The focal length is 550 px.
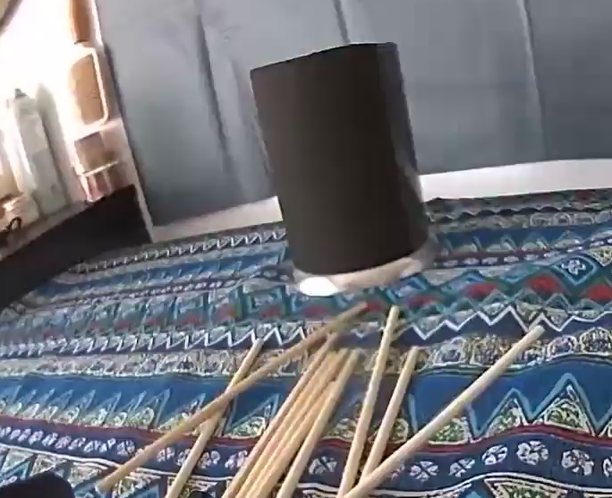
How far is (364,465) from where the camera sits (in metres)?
0.206

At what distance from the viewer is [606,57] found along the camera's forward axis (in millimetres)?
503

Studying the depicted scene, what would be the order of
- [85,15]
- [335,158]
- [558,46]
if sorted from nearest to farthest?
[335,158] → [558,46] → [85,15]

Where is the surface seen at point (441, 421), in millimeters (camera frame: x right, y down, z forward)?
(52, 67, 202)

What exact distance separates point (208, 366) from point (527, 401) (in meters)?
0.193

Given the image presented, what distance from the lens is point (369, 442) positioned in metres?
0.221

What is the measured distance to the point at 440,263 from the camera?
387 mm

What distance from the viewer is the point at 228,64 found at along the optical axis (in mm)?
703

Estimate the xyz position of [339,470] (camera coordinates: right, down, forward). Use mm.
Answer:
(11, 88, 208)

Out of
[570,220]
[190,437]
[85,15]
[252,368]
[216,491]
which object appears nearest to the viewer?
[216,491]

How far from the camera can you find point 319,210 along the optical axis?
37.5cm

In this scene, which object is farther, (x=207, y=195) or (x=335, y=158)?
(x=207, y=195)

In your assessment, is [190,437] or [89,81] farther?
[89,81]

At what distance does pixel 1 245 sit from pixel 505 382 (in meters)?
0.750

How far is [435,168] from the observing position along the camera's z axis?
0.636m

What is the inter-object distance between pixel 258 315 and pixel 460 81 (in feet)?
1.213

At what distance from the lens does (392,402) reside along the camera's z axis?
0.782 feet

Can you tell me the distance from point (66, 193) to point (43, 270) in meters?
0.261

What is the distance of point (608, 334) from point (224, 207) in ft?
2.035

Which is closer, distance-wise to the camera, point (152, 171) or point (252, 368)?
point (252, 368)

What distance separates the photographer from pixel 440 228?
0.457 meters

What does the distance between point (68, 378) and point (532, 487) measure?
1.100 feet

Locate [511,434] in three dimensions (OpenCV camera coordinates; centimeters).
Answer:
(7.9, 7.2, 19.5)
